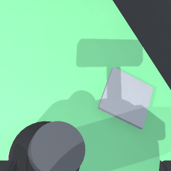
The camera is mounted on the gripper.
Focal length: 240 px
What direction, left or right, puts the gripper in line with the tile? Answer: Looks like right.
How far forward of the tool tip is the tile, along the tool axis? Answer: About 167 mm, forward only.
